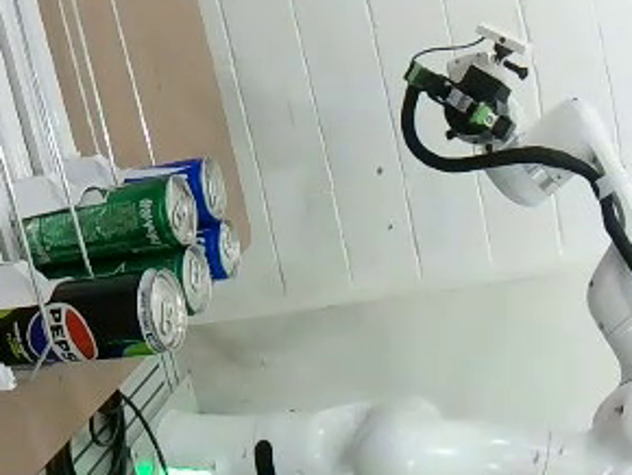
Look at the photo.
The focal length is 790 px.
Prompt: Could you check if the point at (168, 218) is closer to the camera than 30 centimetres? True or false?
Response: false

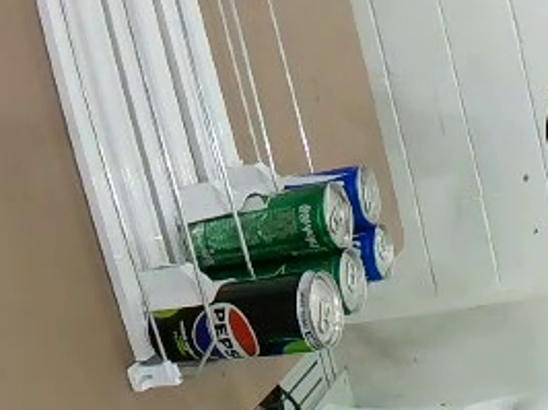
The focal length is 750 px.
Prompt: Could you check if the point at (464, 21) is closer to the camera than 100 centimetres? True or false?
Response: false

